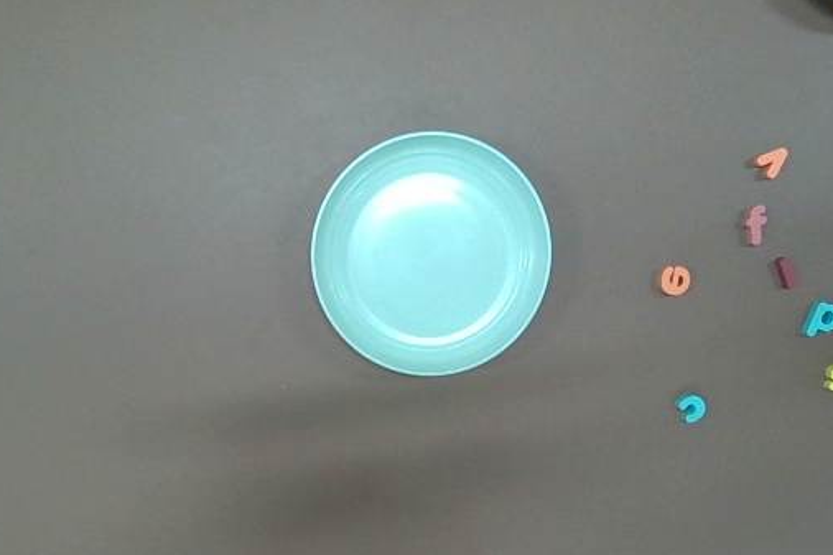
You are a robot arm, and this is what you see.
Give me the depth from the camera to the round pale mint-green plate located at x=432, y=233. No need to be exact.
Approx. 54 centimeters.
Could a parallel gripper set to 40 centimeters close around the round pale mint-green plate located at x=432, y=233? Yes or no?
Yes.
